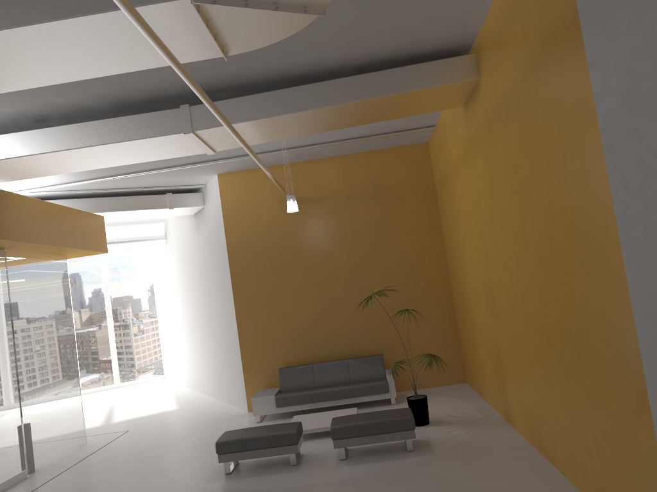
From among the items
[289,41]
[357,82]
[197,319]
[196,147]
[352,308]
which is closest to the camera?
[289,41]

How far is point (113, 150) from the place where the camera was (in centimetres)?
672

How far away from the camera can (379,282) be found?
10523 mm

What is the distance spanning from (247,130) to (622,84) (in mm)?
4298

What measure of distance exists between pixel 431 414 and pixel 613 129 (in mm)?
5879

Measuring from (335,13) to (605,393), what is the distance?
3858mm

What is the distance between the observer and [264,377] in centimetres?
1054

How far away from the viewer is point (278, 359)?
10540 mm

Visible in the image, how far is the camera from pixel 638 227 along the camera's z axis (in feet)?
11.1

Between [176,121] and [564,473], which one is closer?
[564,473]

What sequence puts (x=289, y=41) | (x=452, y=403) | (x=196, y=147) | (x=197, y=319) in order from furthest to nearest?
(x=197, y=319)
(x=452, y=403)
(x=196, y=147)
(x=289, y=41)

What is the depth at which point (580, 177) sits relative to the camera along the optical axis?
13.0ft

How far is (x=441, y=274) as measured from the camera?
1046 centimetres

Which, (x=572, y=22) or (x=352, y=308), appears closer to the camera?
(x=572, y=22)

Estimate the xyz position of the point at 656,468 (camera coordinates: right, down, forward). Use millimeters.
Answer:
(1997, 1359, 3469)

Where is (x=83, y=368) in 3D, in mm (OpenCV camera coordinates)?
(-7199, 3604, 16691)

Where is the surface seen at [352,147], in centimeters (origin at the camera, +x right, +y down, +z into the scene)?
(43, -178, 1022)

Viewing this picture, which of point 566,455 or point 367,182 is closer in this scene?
point 566,455

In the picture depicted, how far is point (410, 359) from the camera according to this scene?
10400 millimetres

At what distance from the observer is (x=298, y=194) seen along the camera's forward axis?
1072 centimetres

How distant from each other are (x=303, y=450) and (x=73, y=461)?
378cm

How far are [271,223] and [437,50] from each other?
5.25 m

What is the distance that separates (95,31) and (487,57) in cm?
376
